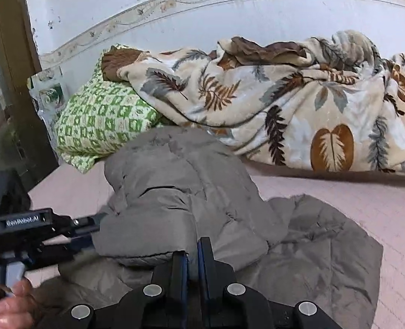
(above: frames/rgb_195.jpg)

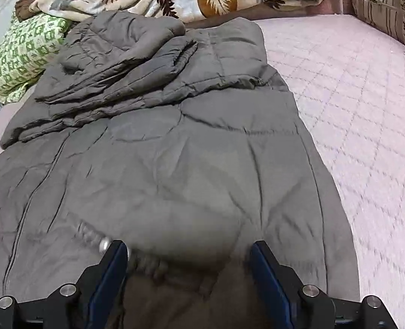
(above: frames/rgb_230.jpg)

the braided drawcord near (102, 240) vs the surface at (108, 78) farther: surface at (108, 78)
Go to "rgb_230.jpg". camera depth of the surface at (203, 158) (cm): 16
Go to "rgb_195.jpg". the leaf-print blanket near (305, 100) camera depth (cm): 50
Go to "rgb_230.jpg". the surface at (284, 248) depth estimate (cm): 11
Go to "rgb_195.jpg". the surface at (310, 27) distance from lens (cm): 61
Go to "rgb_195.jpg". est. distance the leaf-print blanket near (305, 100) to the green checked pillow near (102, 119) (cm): 55
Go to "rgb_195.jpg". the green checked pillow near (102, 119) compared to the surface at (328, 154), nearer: surface at (328, 154)
